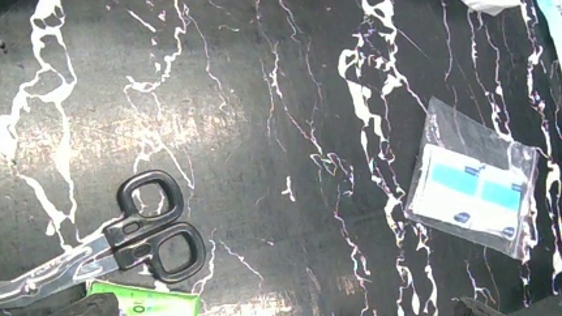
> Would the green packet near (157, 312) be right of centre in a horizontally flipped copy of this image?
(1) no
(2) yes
2
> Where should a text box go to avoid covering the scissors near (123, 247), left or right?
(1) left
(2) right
2
